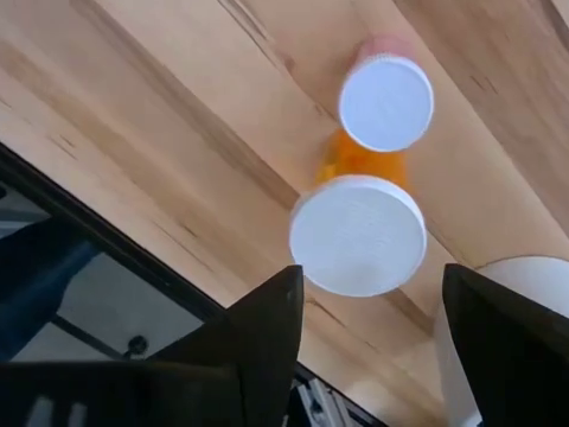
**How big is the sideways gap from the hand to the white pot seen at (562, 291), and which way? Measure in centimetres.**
9.8 centimetres to the right.

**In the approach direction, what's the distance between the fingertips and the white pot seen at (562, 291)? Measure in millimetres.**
68 millimetres.

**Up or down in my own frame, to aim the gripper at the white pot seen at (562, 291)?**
Down.

